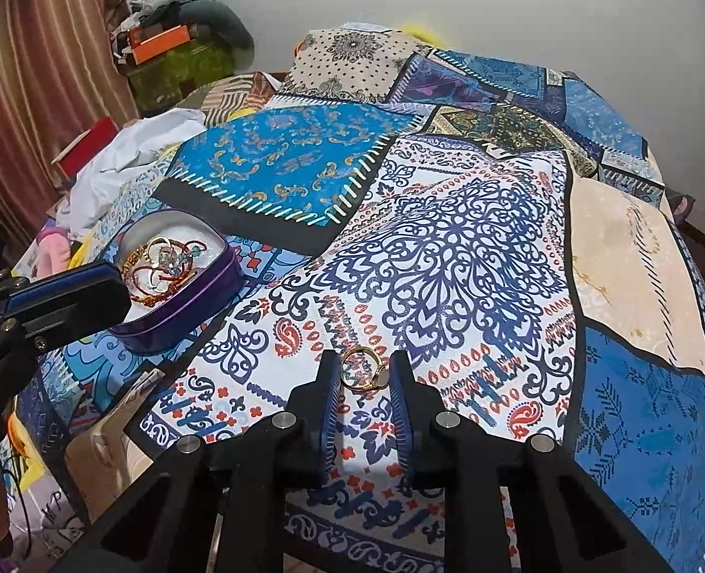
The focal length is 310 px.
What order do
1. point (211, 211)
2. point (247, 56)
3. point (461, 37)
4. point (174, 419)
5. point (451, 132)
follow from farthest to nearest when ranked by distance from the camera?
point (247, 56), point (461, 37), point (451, 132), point (211, 211), point (174, 419)

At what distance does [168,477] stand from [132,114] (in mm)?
1938

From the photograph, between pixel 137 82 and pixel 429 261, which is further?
pixel 137 82

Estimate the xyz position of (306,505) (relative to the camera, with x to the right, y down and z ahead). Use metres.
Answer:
(-0.016, 0.072, 0.084)

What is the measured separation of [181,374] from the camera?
0.12 meters

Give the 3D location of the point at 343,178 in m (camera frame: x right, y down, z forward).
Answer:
(-0.008, -0.089, 0.245)

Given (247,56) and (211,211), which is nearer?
(211,211)

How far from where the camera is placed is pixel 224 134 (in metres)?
0.29

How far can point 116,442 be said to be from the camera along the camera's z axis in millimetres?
93

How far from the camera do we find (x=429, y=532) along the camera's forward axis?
7.5cm

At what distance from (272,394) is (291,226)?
0.14m

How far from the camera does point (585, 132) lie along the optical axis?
40.4cm

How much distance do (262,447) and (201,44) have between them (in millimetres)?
1739

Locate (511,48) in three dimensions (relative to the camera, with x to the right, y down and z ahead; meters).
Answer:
(0.658, -1.001, 0.888)

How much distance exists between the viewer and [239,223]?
0.23 meters

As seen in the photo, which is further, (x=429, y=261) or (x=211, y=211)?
(x=211, y=211)

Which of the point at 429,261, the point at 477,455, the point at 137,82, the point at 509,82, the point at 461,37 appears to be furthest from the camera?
the point at 137,82

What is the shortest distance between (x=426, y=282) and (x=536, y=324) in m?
0.06

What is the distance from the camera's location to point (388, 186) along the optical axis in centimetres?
24.3

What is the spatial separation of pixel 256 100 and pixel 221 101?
134mm

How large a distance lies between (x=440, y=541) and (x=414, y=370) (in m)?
0.07

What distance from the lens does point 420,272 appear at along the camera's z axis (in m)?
0.14

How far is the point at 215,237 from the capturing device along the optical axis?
7.23 inches
